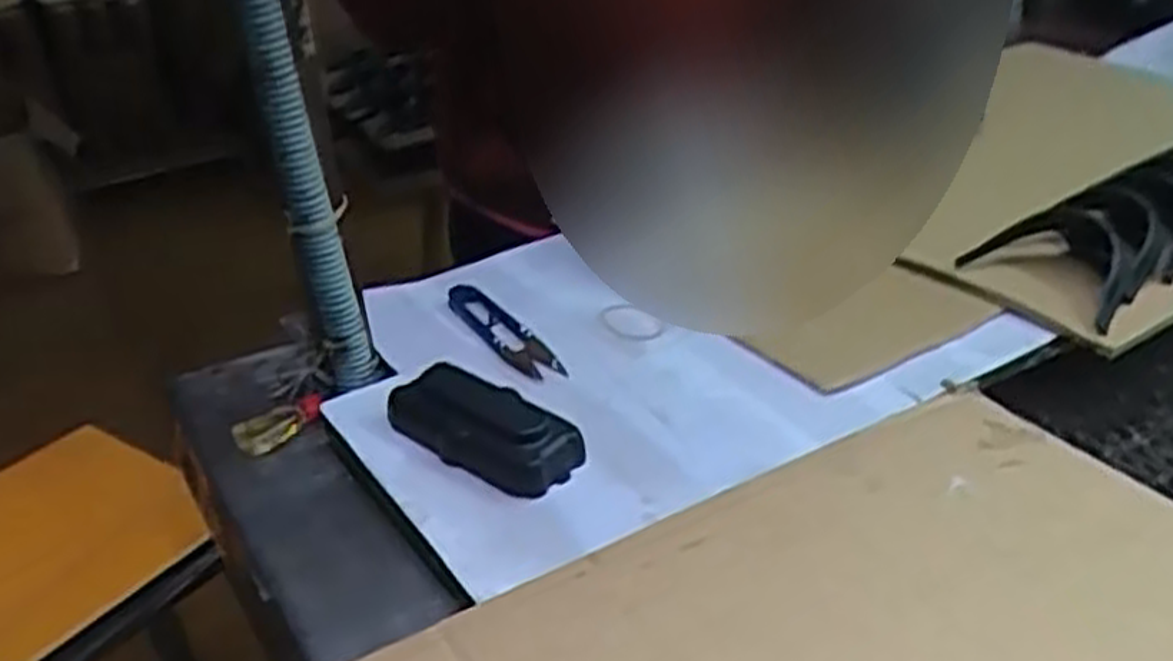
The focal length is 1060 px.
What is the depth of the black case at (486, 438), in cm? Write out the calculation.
Opposite edges: (395, 387), (571, 476)
Actual size ≈ 10.4 cm
Size in pixels = sqrt((571 - 395)^2 + (476 - 387)^2) = 197 px
Depth = focal length * actual size / size in pixels = 1060 * 10.4 / 197 = 56.0 cm
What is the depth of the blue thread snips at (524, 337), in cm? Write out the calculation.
Opposite edges: (462, 284), (565, 376)
Actual size ≈ 8.6 cm
Size in pixels = sqrt((565 - 462)^2 + (376 - 284)^2) = 138 px
Depth = focal length * actual size / size in pixels = 1060 * 8.6 / 138 = 66.1 cm
